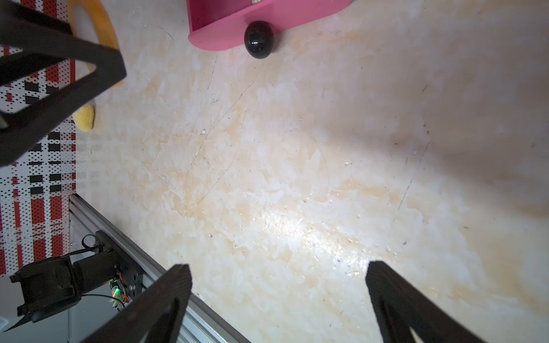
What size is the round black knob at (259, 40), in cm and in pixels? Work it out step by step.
Real size ~ 2.9 cm
Opposite edges: (244, 40), (274, 40)
Size in the image = 274 - 244 = 30 px
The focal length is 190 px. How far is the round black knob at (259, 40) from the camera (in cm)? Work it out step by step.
Distance = focal length * real size / size in the image = 190 * 2.9 / 30 = 18.4 cm
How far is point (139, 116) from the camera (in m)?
0.36
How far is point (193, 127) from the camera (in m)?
0.29
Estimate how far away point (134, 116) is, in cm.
37.1
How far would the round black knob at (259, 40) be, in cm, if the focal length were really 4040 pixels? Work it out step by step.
Distance = focal length * real size / size in the image = 4040 * 2.9 / 30 = 390.5 cm
